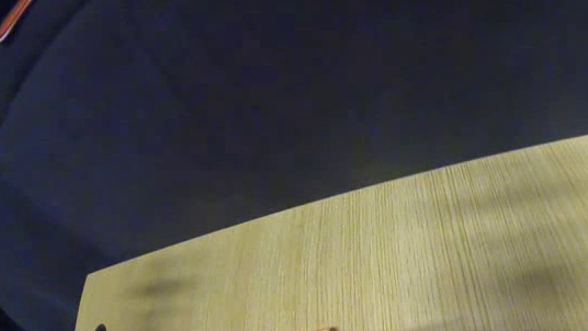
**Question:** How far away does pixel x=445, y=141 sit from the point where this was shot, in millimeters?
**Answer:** 267 millimeters

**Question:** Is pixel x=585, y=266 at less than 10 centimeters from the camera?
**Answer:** No

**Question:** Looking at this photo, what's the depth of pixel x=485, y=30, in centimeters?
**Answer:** 18.3 centimeters

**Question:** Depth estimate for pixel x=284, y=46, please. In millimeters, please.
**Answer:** 223 millimeters

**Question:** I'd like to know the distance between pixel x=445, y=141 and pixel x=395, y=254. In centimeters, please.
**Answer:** 11.2 centimeters

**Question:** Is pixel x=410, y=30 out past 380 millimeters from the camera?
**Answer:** No

